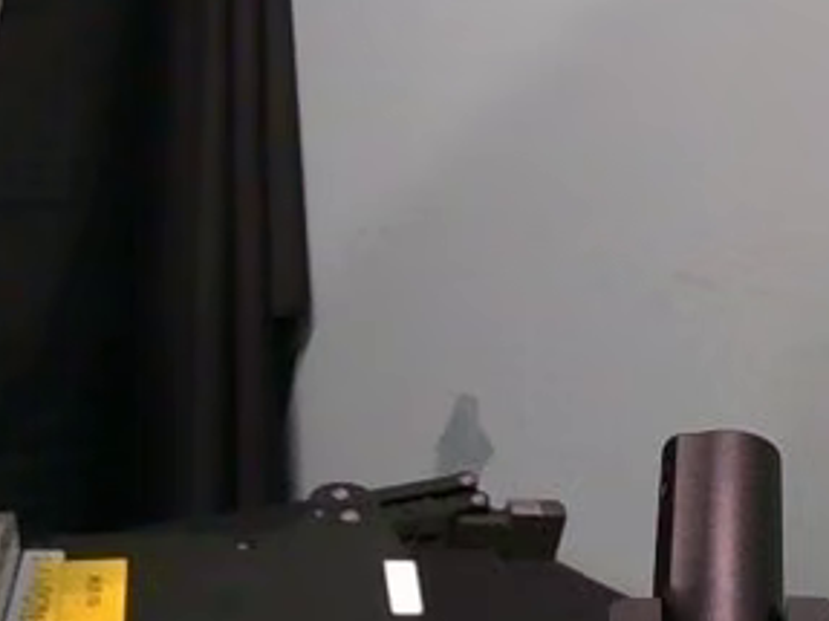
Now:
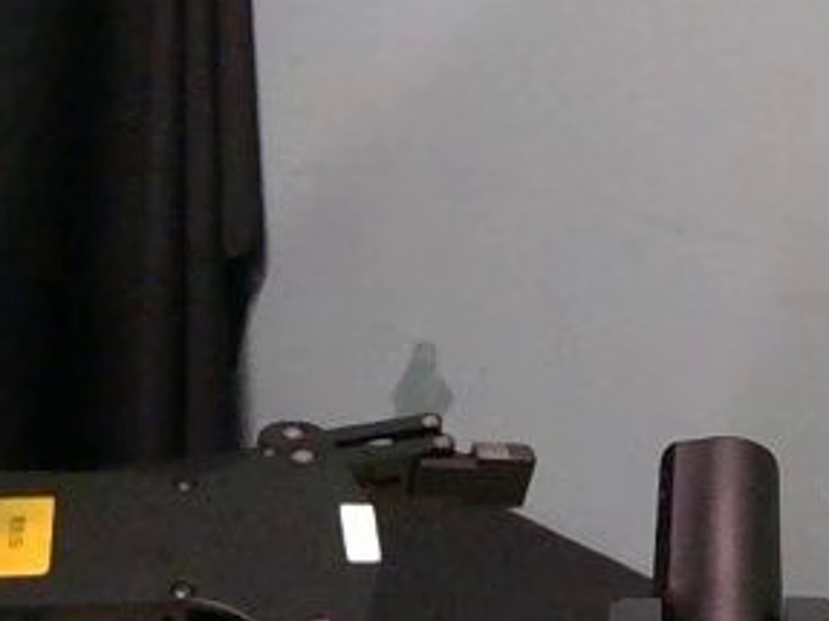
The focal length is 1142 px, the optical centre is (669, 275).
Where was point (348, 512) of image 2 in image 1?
[392, 568]
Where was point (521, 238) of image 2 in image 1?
[556, 295]
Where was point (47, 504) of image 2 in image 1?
[121, 565]
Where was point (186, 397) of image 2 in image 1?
[237, 452]
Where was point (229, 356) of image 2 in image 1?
[278, 411]
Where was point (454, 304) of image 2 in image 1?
[493, 359]
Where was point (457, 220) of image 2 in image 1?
[495, 278]
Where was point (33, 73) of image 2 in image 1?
[91, 145]
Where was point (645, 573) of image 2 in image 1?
hidden
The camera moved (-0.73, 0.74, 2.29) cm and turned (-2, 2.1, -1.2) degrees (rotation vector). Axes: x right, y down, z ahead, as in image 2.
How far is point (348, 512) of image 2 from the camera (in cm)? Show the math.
In image 1: (392, 568)
Lens distortion: small
Corrected for the turn = (392, 568) rotated by (2, -2.1, 1.2) degrees = (344, 522)
Disparity in y = 522 − 512 = 10 px
Pixels from centre = 522 − 275 = 247 px
Depth = (focal length × move down − pixels from centre × move ahead) ÷ disparity = (1142 × 0.74 − 247 × 2.29) ÷ 10 = (845.08 − 565.63) ÷ 10 = 279.45 ÷ 10 = 27.9 cm
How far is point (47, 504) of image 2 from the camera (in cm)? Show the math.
In image 1: (121, 565)
Lens distortion: small
Corrected for the turn = (121, 565) rotated by (2, -2.1, 1.2) degrees = (68, 516)
Disparity in x = 68 − 47 = 21 px
Pixels from centre = 68 − 669 = -601 px
Depth = (focal length × move right − pixels from centre × move ahead) ÷ disparity = (1142 × (-0.73) − (-601) × 2.29) ÷ 21 = (-833.66 − (-1376.29)) ÷ 21 = 542.63 ÷ 21 = 25.8 cm
